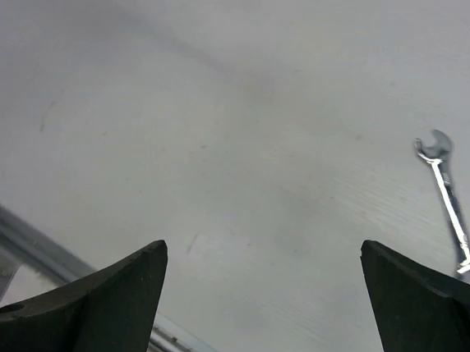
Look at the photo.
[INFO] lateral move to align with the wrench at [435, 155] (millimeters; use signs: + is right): 167
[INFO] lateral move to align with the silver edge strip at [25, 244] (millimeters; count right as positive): -301
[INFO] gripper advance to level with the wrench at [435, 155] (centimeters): 15.6
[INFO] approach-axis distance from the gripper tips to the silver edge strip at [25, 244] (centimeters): 14.6
